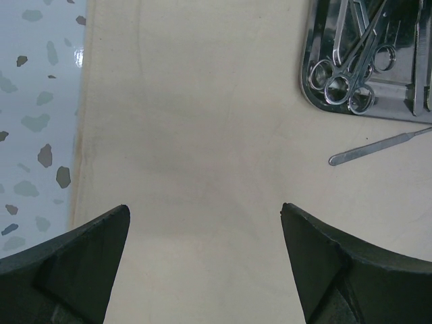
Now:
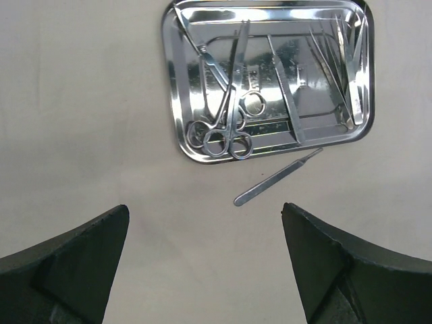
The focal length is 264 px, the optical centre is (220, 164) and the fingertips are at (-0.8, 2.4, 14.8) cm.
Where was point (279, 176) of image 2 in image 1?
[381, 145]
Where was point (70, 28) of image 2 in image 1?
out of view
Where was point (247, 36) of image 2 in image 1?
out of view
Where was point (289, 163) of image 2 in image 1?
[395, 135]
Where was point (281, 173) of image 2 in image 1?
[385, 143]
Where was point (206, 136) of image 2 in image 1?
[329, 79]
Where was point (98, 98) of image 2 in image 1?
[234, 6]
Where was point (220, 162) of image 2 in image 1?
[334, 111]
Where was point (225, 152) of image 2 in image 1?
[342, 101]
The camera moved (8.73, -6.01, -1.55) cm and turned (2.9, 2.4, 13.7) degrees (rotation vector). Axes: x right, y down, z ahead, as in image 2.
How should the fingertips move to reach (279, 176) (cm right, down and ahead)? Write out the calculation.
Same point in image 1: (381, 145)
Lens distortion: small
With the camera's turn undone = (381, 145) rotated by (-2.9, -2.4, -13.7) degrees = (358, 123)
Shift in x = 358 - 279 = 79 px
Pixels from centre = 358 - 220 = 138 px
Depth = (focal length * move right - pixels from centre * move ahead) / shift = (264 * 8.73 - 138 * (-1.55)) / 79 = (2304.72 - (-213.9)) / 79 = 2518.62 / 79 = 31.9 cm
Right of the camera = (x - centre x) * depth / focal length = (279 - 220) * 31.9 / 264 = 7.1 cm
Down from the camera = (y - centre y) * depth / focal length = (176 - 164) * 31.9 / 264 = 1.4 cm
Offset = (right, down, depth) - fingertips = (7.1, 1.4, 31.9) - (-0.8, 2.4, 14.8) = (7.9, -1.0, 17.1) cm
If I closed now, would that point be between the fingertips? no
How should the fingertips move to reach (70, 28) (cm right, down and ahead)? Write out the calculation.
Same point in image 1: out of view, so can't triangulate
Depth by eye ~ 23.4 cm
Right of the camera ~ -13.5 cm
Down from the camera ~ -12.2 cm
Offset = (right, down, depth) - fingertips = (-13.5, -12.2, 23.4) - (-0.8, 2.4, 14.8) = (-12.7, -14.6, 8.6) cm
If I closed now, would that point be between the fingertips? no
